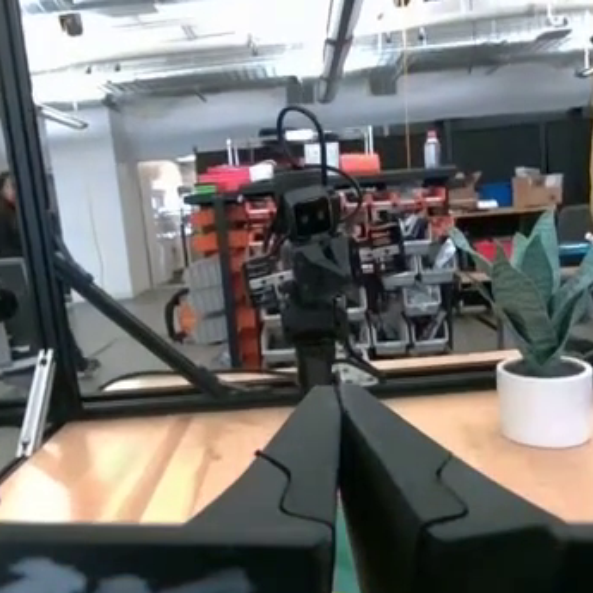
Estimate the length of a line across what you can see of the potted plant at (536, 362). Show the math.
Real size ≈ 23.5 cm
Edge pixels: (535, 445), (540, 217)
Apparent size = sqrt((540 - 535)^2 + (445 - 217)^2) = 228 px
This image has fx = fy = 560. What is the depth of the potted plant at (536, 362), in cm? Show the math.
Distance = focal length * real size / apparent size = 560 * 23.5 / 228 = 57.7 cm
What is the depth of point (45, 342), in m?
0.757
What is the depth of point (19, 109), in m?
0.707
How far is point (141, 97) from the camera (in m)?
4.913
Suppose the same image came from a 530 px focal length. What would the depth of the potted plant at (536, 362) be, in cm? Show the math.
Distance = focal length * real size / apparent size = 530 * 23.5 / 228 = 54.6 cm
